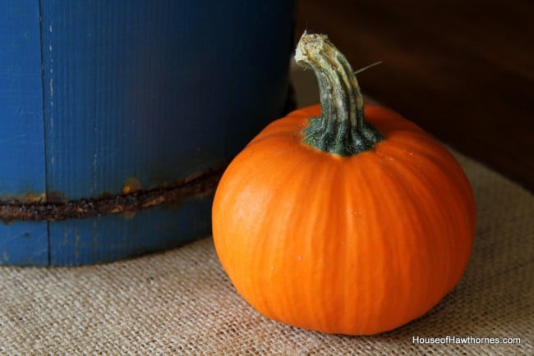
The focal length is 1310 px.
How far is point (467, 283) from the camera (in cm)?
80.5
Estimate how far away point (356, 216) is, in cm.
70.3
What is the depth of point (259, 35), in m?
0.806
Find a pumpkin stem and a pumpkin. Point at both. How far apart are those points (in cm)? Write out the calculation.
Pumpkin stem: pixel (334, 101), depth ≈ 72.7 cm
Pumpkin: pixel (342, 212), depth ≈ 70.5 cm
Difference in the image plane ≈ 6.1 cm
Depth difference = 72.7 − 70.5 = 2.2 cm
Total distance = √(difference in the image plane² + depth difference²) = √(6.1² + 2.2²) = 6.5 cm
